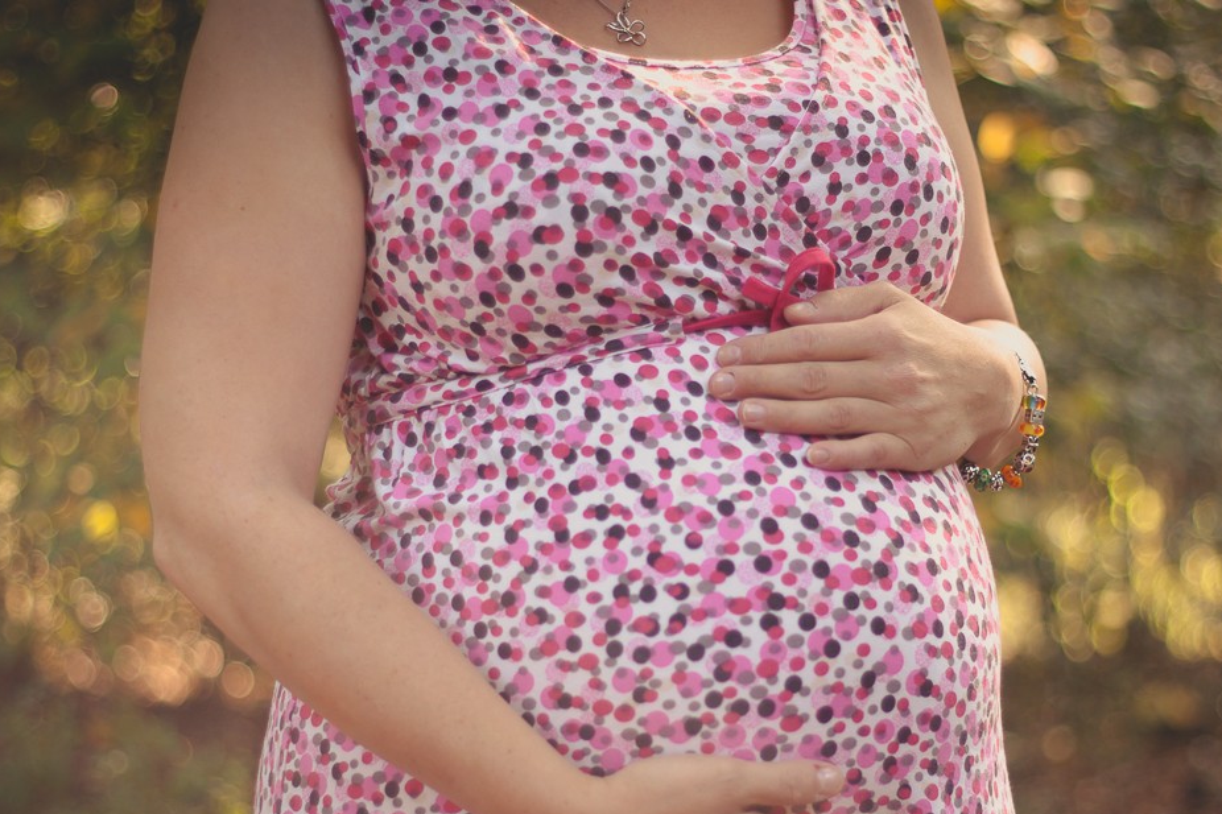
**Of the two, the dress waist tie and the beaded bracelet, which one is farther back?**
the beaded bracelet

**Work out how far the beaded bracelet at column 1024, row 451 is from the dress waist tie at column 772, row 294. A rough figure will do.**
22 cm

